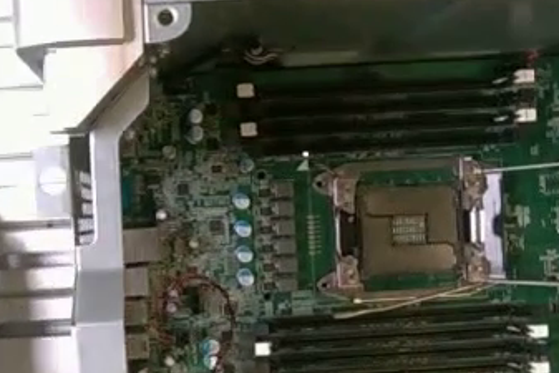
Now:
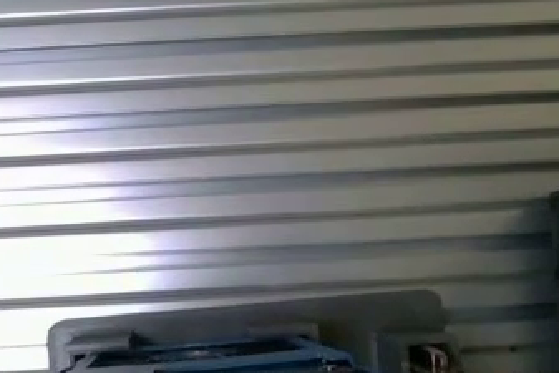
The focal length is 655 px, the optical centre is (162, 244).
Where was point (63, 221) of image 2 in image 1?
out of view
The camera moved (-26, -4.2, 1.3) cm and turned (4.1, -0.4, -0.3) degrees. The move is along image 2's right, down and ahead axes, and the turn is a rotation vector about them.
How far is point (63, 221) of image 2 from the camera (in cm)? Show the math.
Same point in image 1: out of view, so can't triangulate
Depth ≈ 36.6 cm
